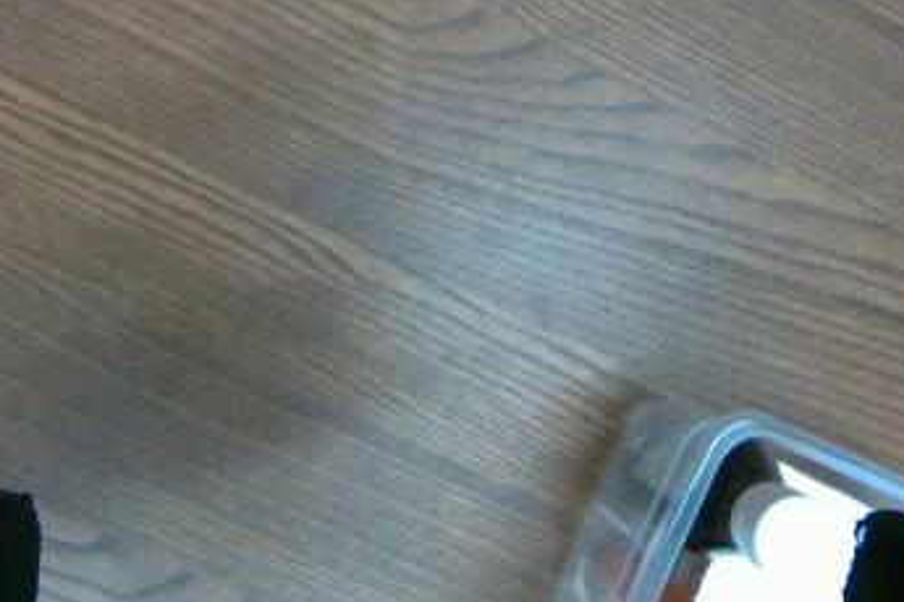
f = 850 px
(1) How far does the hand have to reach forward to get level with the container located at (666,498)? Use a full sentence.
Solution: Only counting the approach direction, the container located at (666,498) is forward of the fingertip plane by 0.167 m.
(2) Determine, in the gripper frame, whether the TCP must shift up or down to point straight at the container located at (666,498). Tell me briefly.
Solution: You'd move down.
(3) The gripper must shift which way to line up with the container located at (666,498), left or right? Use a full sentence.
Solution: Aligning the TCP with the container located at (666,498) requires a shift to the right.
